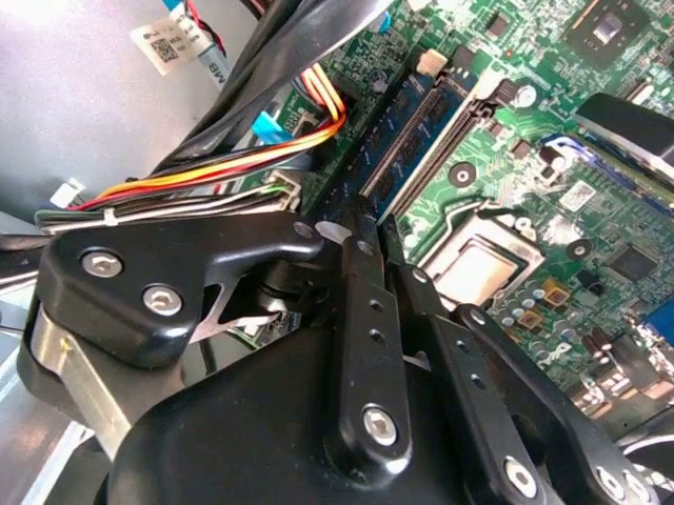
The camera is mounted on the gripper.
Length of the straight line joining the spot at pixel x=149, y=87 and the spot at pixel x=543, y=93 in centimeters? 16.3cm
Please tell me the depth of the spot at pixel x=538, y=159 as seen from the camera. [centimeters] 17.8cm
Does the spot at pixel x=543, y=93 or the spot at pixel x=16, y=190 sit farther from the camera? The spot at pixel x=16, y=190
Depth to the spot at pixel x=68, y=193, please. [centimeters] 20.3cm
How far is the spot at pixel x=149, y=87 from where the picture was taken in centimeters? 17.8cm
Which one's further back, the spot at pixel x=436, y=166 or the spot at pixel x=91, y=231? The spot at pixel x=436, y=166
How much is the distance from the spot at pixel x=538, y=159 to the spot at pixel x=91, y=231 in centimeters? 17.0cm
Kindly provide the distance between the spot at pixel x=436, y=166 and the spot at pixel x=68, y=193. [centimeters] 17.6cm
